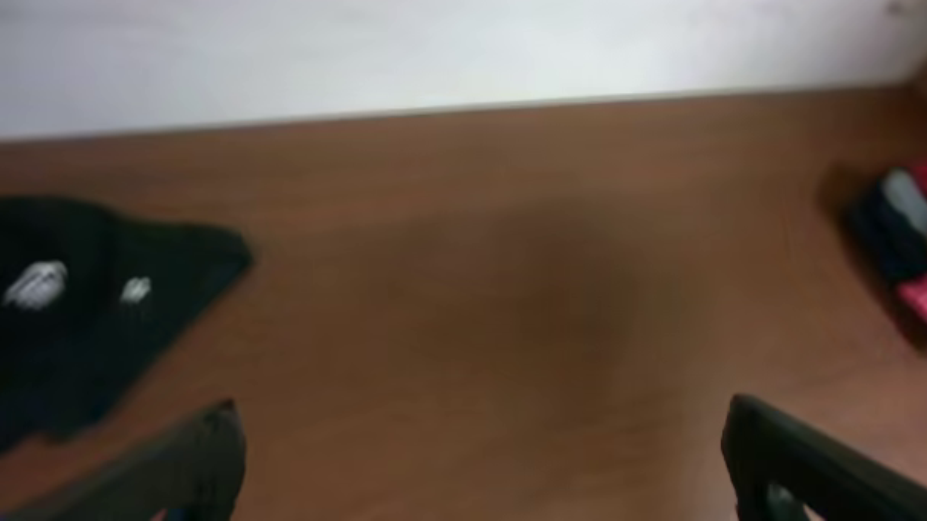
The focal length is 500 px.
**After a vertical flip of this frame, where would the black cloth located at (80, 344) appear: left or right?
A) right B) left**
B

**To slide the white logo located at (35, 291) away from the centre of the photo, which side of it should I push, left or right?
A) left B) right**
B

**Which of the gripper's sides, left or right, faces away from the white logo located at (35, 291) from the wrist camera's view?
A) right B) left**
A

